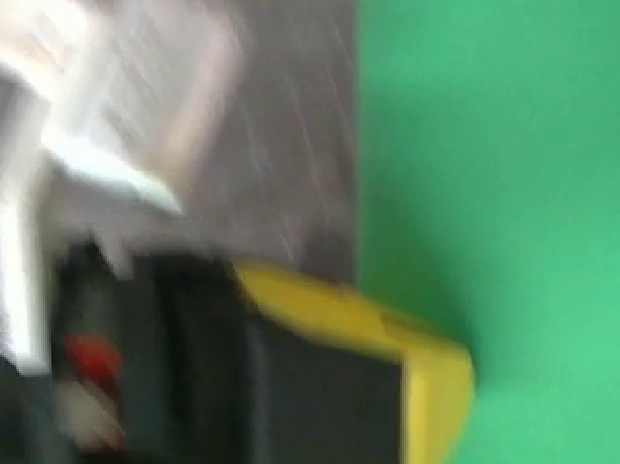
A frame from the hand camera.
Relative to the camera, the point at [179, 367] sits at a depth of 14.9 cm.
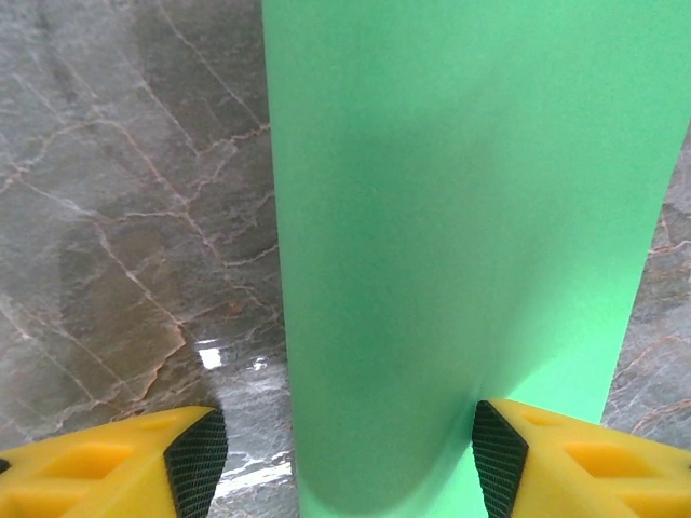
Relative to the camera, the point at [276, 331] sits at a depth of 8.5 cm.
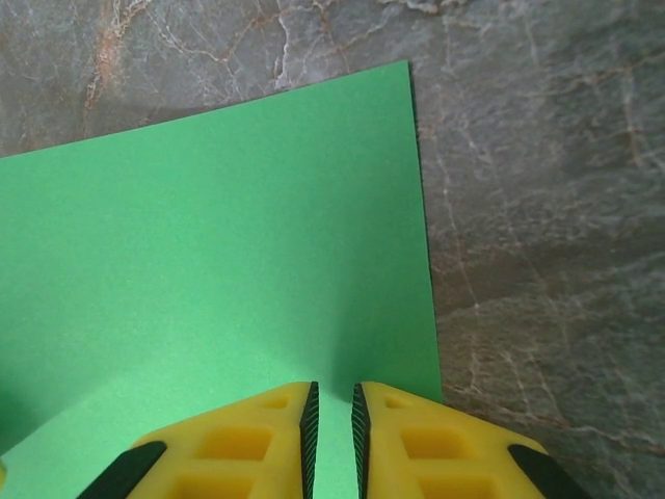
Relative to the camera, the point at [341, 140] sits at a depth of 7.6 cm.
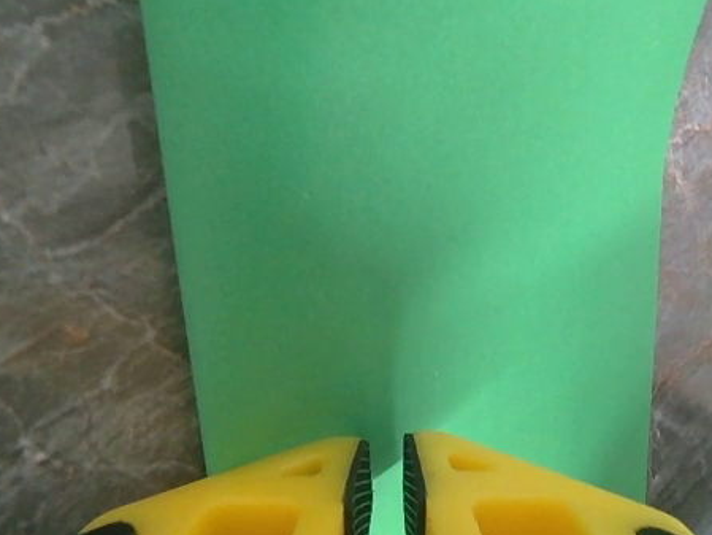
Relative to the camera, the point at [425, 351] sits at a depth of 9.6 cm.
